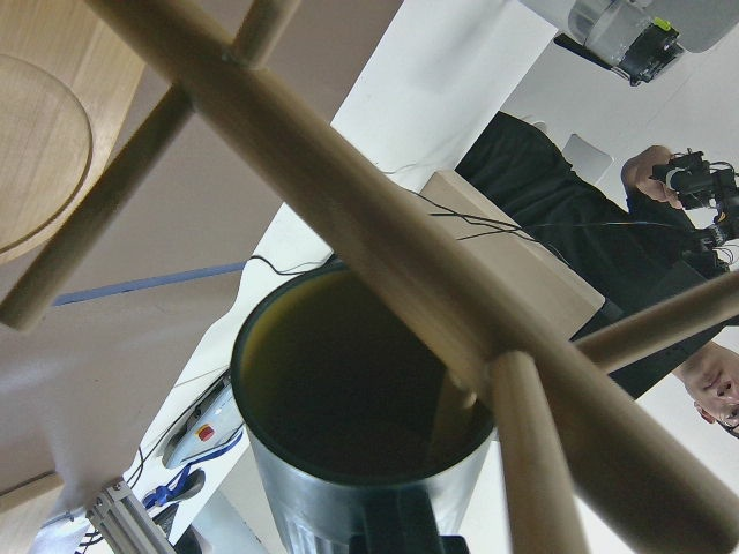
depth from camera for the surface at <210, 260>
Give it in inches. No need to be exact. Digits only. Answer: 19
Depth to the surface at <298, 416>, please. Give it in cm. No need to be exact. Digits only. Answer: 19
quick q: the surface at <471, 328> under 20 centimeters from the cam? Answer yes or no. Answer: Yes
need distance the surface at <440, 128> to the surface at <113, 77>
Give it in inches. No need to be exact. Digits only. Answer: 28
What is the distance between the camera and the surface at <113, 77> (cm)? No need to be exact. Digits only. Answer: 27
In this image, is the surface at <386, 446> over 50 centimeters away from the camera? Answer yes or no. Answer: No
